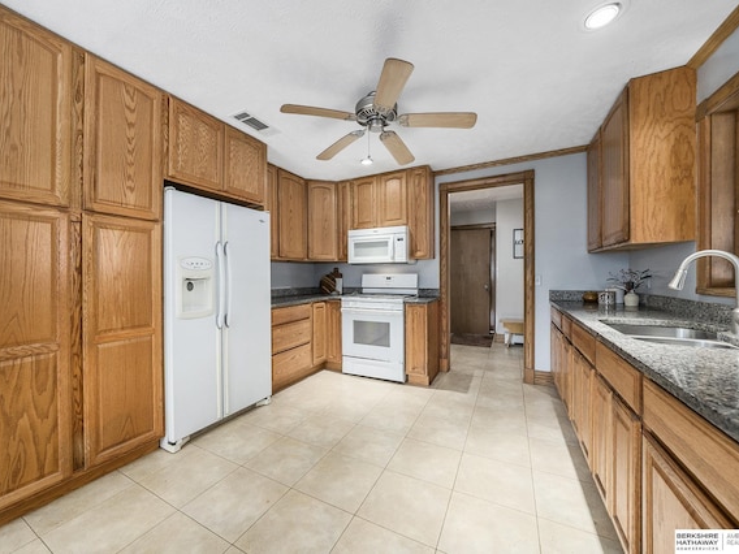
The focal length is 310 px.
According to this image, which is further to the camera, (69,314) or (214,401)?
(214,401)

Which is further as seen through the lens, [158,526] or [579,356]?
[579,356]

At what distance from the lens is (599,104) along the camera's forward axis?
229 cm

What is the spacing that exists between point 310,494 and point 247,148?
2.56m

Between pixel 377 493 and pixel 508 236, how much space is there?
4.62 meters

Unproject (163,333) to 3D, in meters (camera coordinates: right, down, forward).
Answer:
(-1.35, 0.37, 1.93)

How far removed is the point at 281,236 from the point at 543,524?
311 cm

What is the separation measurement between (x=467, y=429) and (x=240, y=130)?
116 inches

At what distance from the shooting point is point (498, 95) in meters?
2.14

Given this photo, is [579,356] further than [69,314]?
Yes

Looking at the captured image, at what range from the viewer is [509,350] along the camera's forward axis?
15.1 ft

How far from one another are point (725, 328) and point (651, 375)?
111cm

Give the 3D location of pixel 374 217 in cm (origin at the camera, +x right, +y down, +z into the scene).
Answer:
(3, -72, 374)

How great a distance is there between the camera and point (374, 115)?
1969 millimetres

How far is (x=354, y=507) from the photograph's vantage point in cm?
153

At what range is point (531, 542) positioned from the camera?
1365 mm

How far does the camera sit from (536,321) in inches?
131

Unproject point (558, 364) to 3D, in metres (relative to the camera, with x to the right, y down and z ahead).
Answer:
(1.59, 0.74, 2.71)

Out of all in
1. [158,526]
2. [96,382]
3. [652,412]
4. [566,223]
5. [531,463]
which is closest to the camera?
[652,412]

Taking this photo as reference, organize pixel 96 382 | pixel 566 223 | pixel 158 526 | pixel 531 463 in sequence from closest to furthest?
pixel 158 526 → pixel 96 382 → pixel 531 463 → pixel 566 223

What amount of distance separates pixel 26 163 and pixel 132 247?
579 millimetres

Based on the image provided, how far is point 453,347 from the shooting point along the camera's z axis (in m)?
4.76

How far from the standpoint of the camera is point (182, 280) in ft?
6.45
